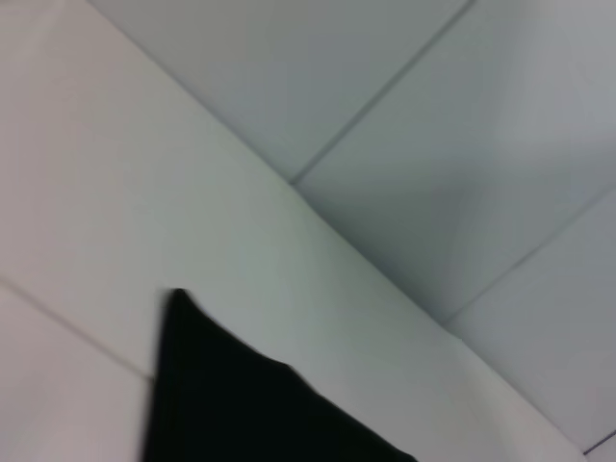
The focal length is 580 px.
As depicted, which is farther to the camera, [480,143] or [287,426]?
[480,143]

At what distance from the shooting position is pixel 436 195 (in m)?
0.90

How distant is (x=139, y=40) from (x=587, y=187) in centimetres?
67.7

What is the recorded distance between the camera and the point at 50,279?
31.3 centimetres

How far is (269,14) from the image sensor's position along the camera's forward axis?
30.48 inches

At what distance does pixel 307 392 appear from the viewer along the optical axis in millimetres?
430

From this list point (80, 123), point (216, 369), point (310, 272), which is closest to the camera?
point (216, 369)

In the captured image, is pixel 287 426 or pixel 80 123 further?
pixel 80 123

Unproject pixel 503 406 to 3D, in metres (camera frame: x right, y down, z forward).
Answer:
(0.295, 0.252, 0.863)

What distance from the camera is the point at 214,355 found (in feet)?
1.22

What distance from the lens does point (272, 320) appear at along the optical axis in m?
0.48

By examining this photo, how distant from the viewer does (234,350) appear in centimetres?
39.5

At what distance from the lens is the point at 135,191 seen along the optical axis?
465 millimetres

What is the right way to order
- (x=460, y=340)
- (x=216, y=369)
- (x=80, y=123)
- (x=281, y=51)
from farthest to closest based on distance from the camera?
1. (x=460, y=340)
2. (x=281, y=51)
3. (x=80, y=123)
4. (x=216, y=369)

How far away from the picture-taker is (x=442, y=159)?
34.43 inches

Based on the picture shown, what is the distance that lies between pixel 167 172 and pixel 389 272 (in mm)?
492

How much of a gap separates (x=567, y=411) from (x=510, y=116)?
51.7cm

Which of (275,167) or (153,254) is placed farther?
(275,167)

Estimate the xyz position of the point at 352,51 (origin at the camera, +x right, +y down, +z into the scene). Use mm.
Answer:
(69, -247, 795)

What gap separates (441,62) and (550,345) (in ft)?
1.63

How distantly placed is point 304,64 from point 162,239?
0.44 m

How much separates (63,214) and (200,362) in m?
0.12

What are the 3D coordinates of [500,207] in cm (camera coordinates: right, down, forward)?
(30.4, -4.1, 90.3)
